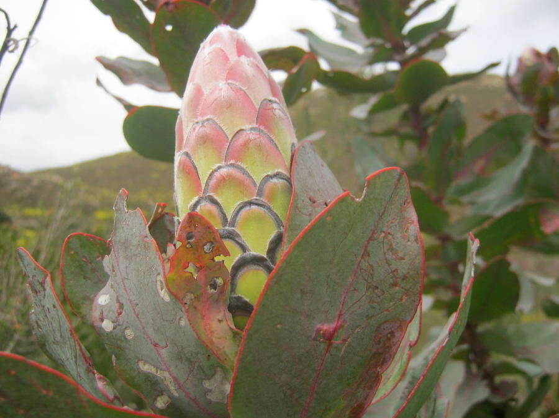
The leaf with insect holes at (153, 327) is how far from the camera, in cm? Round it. 20 cm
